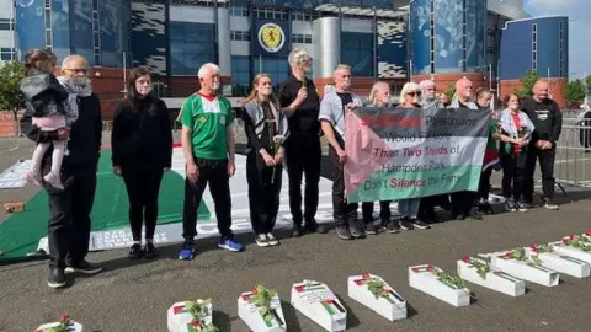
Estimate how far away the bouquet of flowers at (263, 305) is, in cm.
390.0
